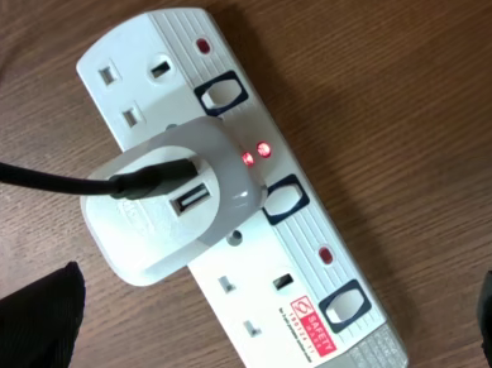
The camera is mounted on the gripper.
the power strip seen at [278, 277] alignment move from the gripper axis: Left by 0.2 cm and down by 5.7 cm.
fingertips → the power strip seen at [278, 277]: 8.7 cm.
